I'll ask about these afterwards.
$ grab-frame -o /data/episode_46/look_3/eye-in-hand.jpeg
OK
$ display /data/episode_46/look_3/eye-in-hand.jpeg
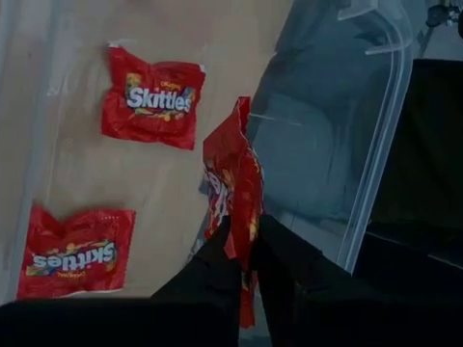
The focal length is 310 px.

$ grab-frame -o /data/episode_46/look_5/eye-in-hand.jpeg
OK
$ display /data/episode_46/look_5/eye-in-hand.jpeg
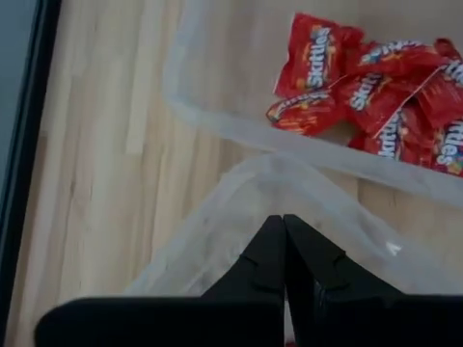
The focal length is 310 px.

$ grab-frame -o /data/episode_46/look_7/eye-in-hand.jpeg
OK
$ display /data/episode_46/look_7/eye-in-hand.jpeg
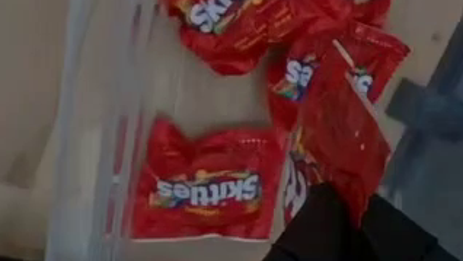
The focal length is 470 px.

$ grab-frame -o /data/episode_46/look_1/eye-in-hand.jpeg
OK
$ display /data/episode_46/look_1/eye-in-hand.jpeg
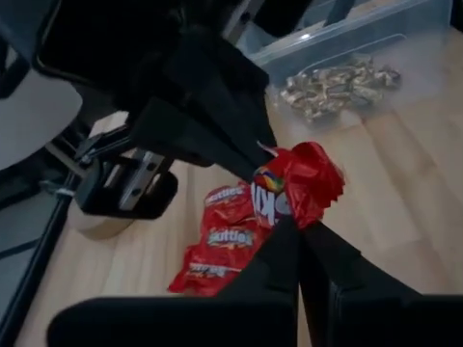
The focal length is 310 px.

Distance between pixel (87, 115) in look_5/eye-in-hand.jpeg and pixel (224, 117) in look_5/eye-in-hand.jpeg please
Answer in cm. 17.9 cm
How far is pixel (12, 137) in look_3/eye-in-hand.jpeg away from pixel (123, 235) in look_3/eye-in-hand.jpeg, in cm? 10.4 cm
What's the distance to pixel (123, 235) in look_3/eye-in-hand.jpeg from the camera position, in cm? 24.3 cm
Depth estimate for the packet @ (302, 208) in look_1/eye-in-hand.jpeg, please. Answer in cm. 9.5 cm
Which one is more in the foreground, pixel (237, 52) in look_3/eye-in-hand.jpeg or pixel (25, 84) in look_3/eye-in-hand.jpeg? pixel (25, 84) in look_3/eye-in-hand.jpeg
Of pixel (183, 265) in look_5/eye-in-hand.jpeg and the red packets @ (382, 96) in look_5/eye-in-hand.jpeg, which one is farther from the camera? pixel (183, 265) in look_5/eye-in-hand.jpeg
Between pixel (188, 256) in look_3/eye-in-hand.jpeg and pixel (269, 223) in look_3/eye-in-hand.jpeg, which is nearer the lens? pixel (269, 223) in look_3/eye-in-hand.jpeg
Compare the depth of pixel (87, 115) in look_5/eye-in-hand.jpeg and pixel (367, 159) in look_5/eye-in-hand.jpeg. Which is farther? pixel (87, 115) in look_5/eye-in-hand.jpeg
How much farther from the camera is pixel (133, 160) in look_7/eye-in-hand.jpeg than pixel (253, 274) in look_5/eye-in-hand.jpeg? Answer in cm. 20.7 cm
